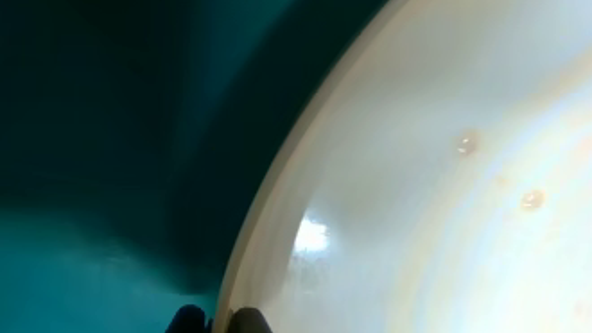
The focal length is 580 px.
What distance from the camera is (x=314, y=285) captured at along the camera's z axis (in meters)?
0.11

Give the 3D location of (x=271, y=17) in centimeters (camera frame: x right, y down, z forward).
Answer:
(-0.4, -2.3, 8.7)

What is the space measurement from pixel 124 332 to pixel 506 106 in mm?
78

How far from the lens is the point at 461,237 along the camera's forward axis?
0.11m

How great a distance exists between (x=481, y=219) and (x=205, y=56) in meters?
0.06

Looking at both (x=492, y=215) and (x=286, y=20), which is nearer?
(x=286, y=20)

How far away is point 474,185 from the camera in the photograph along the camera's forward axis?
0.346 ft

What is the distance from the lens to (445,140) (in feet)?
0.33

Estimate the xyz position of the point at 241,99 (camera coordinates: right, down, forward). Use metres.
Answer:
(-0.009, -0.011, 0.092)

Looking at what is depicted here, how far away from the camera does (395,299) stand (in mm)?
111

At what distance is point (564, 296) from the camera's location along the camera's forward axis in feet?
0.40

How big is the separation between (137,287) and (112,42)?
0.04 metres

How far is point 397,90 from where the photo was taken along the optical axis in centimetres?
9.5

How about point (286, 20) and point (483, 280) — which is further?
point (483, 280)

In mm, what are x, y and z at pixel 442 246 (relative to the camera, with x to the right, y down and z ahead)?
(25, 14, 109)

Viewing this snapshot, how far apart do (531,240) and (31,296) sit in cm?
9.1

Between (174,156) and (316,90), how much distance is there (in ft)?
0.08

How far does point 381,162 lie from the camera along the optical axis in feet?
0.33

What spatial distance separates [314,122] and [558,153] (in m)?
0.04

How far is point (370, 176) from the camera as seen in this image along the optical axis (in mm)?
100

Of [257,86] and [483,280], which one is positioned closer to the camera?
[257,86]
